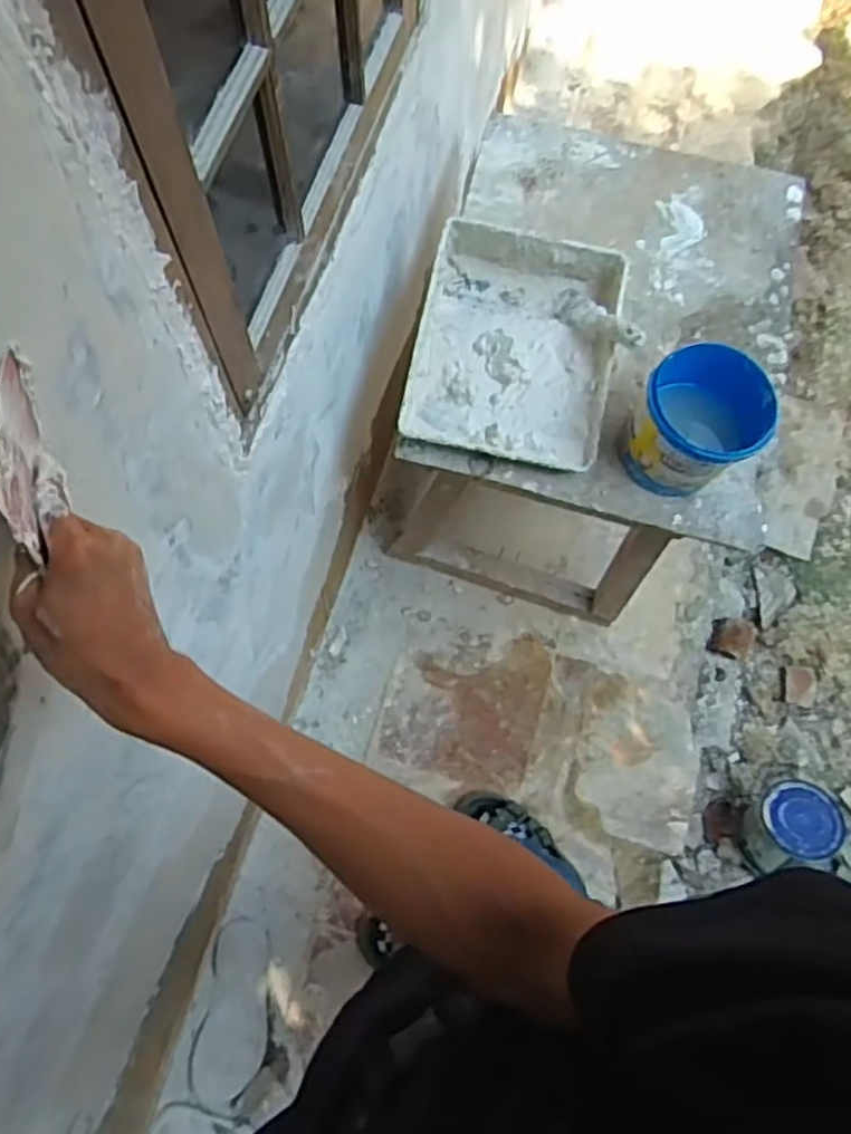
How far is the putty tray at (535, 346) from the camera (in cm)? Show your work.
Endpoints: (548, 237), (500, 458)
Physical size ≈ 33.5 cm
Size in pixels = √((548 - 500)² + (458 - 237)²) = 226 px
Focal length ≈ 790 px
Depth = focal length × physical size / size in pixels = 790 × 33.5 / 226 = 117.1 cm
